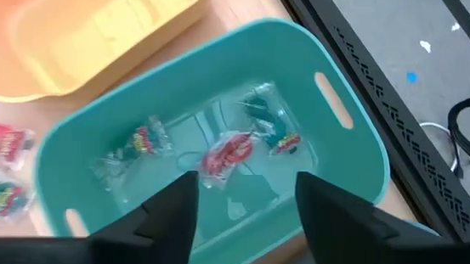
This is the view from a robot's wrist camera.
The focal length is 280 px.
- Still short of the smooth teal plastic bin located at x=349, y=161 after the jaws advance 4.3 centimetres straight ahead?
= Yes
